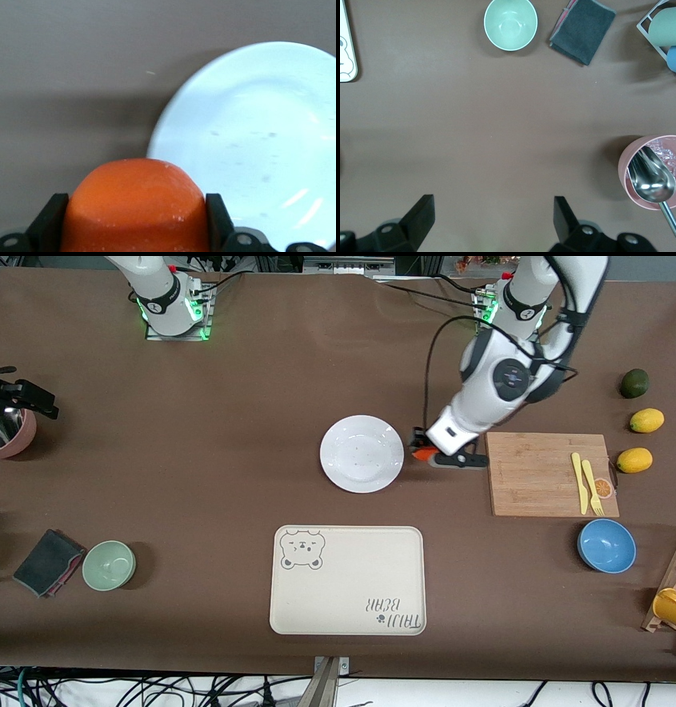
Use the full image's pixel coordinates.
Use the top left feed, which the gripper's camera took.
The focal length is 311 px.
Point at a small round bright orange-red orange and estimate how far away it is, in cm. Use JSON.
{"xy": [134, 213], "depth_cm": 12.6}
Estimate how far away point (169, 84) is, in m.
0.271
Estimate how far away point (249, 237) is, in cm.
11.0
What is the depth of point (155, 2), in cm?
25.8
